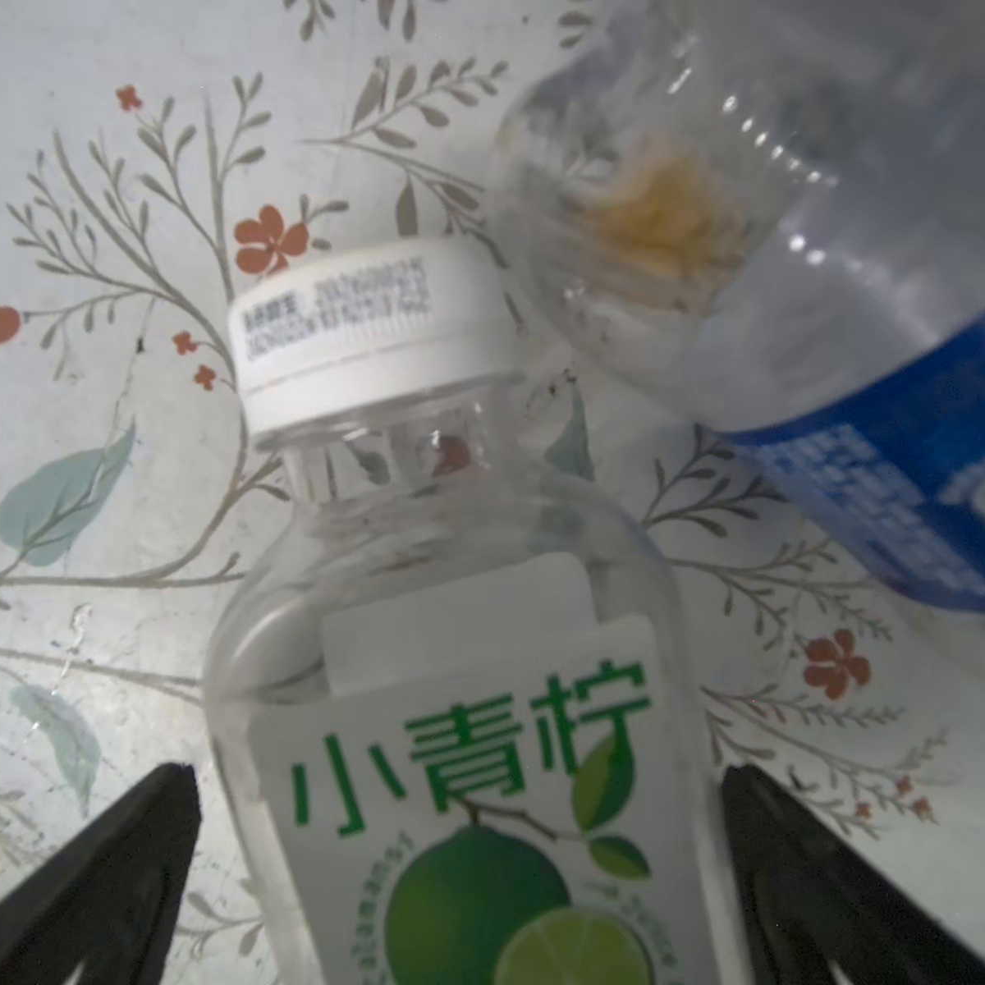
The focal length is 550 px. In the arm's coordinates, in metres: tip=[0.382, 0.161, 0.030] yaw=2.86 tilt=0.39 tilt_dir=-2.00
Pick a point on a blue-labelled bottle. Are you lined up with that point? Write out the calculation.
Blue-labelled bottle: pixel (978, 382)
Going straight down, the gripper lands at: (452, 796)
Error right in the image ≈ 0.050 m
Error up in the image ≈ 0.062 m
Image right, in the arm's axes = (cos(yaw), sin(yaw)) = (cos(2.86), sin(2.86)) = (-0.961, 0.278)
Image up, in the arm's axes = (-sin(yaw), cos(yaw)) = (-0.278, -0.961)
Move = error right * image right + error up * image up = 0.050 * (-0.961, 0.278) + 0.062 * (-0.278, -0.961) = (-0.065, -0.046) m
Target = tip + move = (0.382, 0.161) + (-0.065, -0.046) = (0.317, 0.115) m
Length of the move = sqrt((-0.065)^2 + (-0.046)^2) = 0.080 m
Lined up (within 0.02 m)? 0.080 >= 0.02, so no
